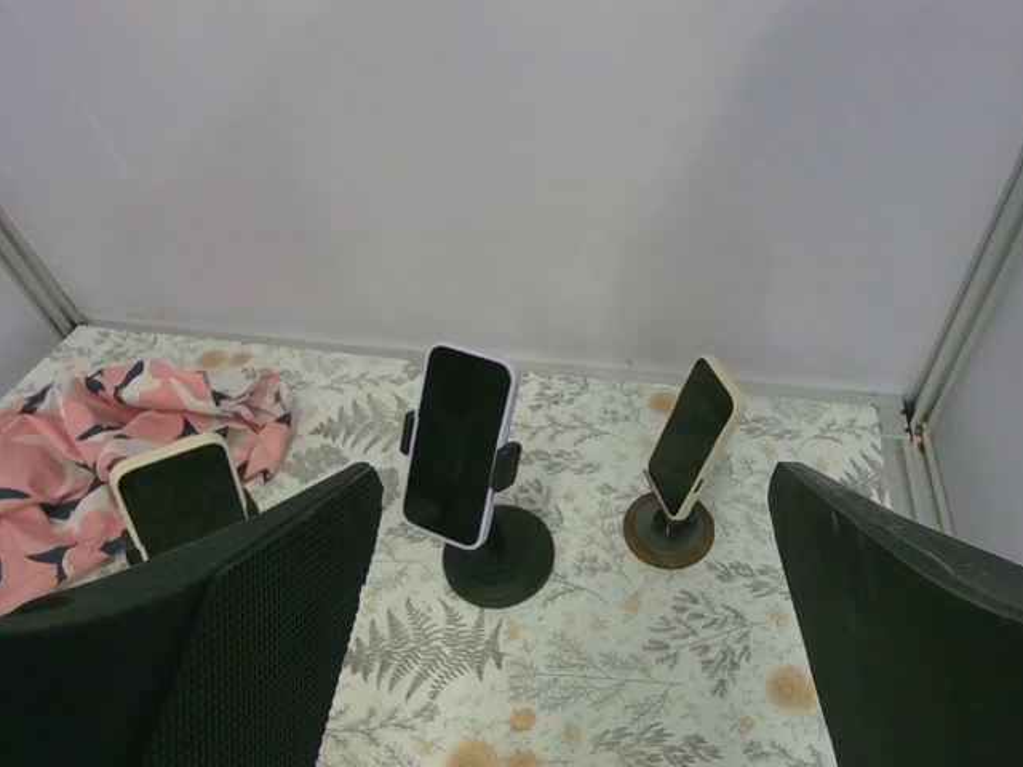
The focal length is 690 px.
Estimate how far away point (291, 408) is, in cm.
85.1
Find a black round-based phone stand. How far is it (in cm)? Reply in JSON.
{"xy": [496, 574], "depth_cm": 67.0}
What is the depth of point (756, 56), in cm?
60.6
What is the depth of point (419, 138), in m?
0.714
